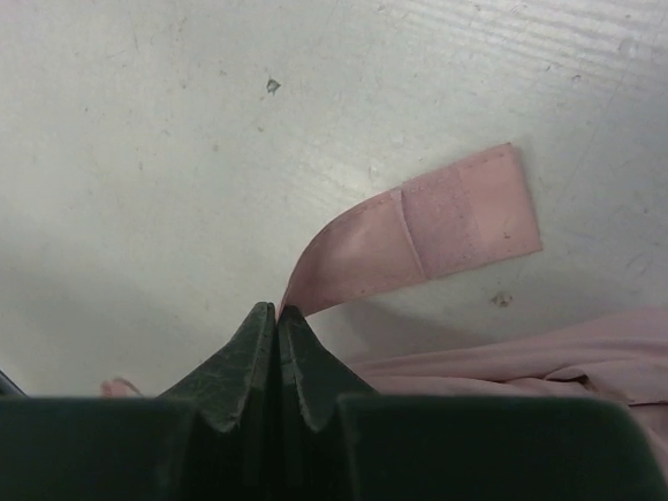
Camera distance of the spot at column 160, row 130?
Approx. 18.5 cm
How far back from the spot at column 561, row 260 is the spot at column 418, row 339 along the optical axis?
Approx. 2.3 cm
Quick one: the spot at column 233, row 235 or the spot at column 526, row 180, which is farther out from the camera?
The spot at column 233, row 235
